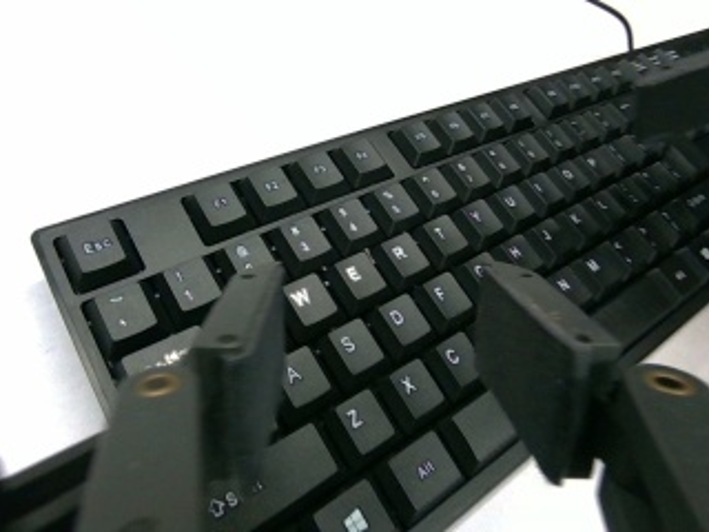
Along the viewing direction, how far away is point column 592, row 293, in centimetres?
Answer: Maybe 17.8 centimetres.
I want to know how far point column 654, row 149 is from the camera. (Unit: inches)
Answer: I'd estimate 9.2 inches.
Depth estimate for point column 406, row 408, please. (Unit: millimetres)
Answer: Its depth is about 138 millimetres.
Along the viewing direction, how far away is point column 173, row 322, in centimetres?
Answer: 13.5 centimetres, roughly.
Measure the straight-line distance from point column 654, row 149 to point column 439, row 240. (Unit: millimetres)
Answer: roughly 140 millimetres
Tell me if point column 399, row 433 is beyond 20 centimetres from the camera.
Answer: no
